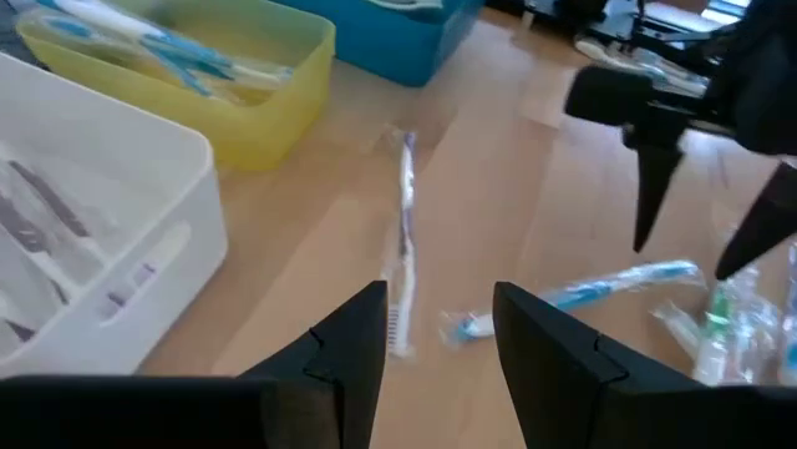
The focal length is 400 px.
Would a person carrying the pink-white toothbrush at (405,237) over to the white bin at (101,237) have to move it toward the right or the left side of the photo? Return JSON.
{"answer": "left"}
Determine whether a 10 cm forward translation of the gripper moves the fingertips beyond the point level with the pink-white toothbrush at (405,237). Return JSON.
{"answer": false}
